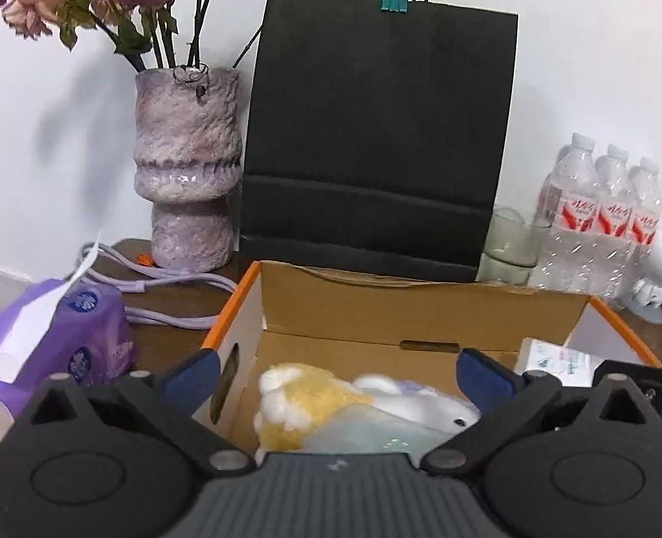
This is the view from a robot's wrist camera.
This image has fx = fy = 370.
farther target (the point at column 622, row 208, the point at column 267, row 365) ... the point at column 622, row 208
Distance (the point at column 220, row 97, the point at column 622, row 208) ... 506mm
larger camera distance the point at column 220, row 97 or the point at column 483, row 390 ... the point at column 220, row 97
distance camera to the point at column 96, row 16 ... 265mm
